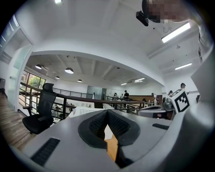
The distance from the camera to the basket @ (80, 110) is 0.46 m.
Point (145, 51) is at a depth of 2.06 m.
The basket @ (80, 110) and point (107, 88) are 6.32 m apart.
